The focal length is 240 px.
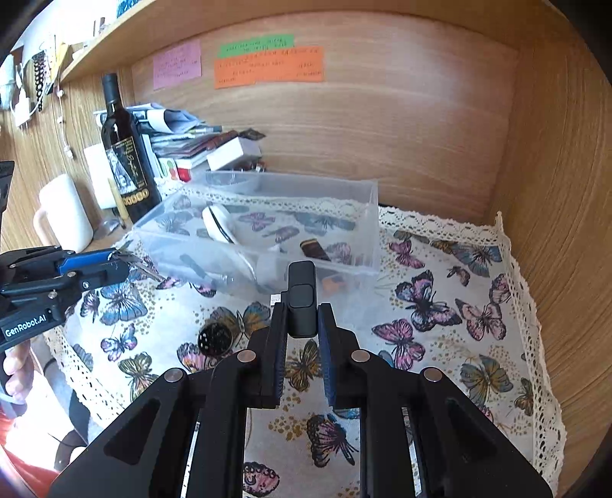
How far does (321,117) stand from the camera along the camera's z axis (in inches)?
13.56

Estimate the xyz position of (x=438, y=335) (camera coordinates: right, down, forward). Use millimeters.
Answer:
(137, 80, 196)

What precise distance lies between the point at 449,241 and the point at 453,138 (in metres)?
0.170

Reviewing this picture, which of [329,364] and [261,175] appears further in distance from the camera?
[261,175]

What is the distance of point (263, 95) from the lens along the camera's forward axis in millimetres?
344

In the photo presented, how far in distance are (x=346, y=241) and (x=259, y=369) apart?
9.88 inches

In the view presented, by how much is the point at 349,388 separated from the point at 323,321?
0.037 meters

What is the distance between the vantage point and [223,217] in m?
0.291

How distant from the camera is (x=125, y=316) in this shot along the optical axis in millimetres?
213

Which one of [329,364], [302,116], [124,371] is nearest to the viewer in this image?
[329,364]

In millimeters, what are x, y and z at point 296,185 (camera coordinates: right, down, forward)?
(-6, -96, 323)

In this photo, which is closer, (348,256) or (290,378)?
(290,378)

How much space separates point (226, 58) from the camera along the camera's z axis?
30.4cm

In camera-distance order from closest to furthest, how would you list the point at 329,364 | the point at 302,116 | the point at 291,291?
the point at 329,364 < the point at 291,291 < the point at 302,116

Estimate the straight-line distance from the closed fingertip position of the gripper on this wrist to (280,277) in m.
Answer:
0.072

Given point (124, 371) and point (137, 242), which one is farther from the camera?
point (137, 242)

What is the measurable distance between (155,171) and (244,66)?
0.248 m

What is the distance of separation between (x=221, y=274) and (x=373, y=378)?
0.619 ft

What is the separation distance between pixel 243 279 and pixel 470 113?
402 mm

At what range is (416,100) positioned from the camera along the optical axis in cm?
27.4

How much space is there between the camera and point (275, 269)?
191 mm

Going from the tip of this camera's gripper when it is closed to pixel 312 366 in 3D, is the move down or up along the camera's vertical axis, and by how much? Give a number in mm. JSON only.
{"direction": "down", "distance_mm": 59}

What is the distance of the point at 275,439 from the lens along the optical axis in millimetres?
135

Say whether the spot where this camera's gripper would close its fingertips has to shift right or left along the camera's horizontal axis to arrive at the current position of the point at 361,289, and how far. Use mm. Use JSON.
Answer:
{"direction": "right", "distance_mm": 46}

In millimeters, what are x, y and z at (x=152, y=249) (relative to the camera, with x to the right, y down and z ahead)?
(-170, -5, 233)

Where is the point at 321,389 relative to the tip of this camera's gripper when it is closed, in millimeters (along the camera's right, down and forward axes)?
(16, 72, 38)

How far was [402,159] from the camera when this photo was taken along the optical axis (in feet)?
1.136
